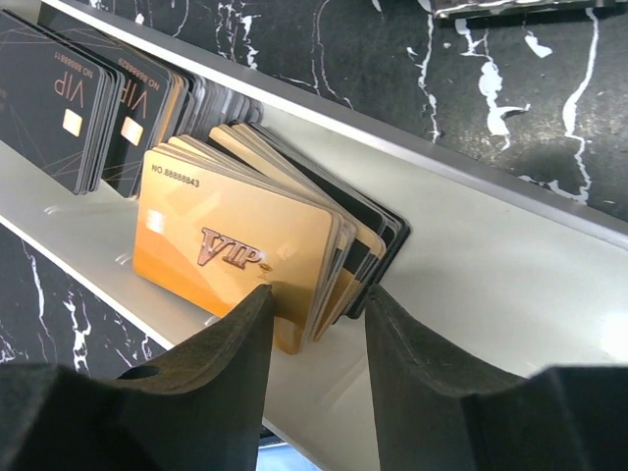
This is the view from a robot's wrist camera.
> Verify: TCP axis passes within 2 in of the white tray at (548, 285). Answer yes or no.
No.
